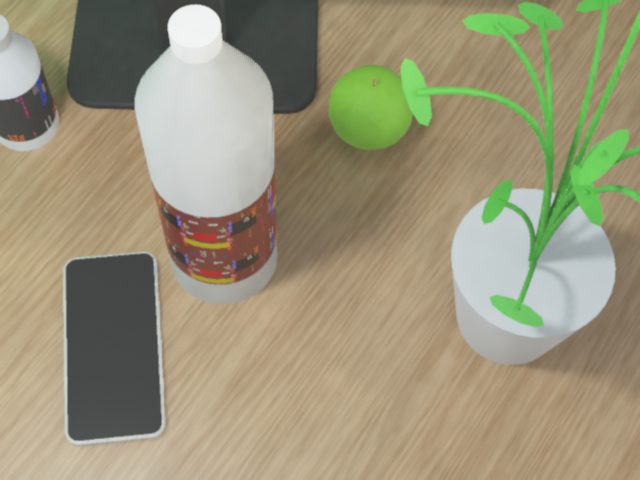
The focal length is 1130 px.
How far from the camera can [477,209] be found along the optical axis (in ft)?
2.73

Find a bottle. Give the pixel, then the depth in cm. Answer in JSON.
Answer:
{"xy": [211, 159], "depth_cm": 70.0}

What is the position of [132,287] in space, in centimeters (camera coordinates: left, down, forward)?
(15.1, 3.8, 90.5)

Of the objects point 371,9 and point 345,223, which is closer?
point 345,223

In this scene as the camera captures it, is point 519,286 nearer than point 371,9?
Yes

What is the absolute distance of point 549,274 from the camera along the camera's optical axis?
80.9 cm

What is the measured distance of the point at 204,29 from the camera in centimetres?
64.7

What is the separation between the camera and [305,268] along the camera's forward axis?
3.033ft

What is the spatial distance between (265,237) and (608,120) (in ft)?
1.14

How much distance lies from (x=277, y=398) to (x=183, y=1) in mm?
336

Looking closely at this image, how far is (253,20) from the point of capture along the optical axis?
102.0cm

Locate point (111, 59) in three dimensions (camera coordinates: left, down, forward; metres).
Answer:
(0.185, -0.160, 0.998)

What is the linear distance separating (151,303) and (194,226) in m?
0.14

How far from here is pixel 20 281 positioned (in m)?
0.91

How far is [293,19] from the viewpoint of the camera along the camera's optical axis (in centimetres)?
102.1

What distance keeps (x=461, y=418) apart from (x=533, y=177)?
0.23m

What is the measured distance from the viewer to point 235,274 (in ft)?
2.82

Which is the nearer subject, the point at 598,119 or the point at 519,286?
the point at 598,119
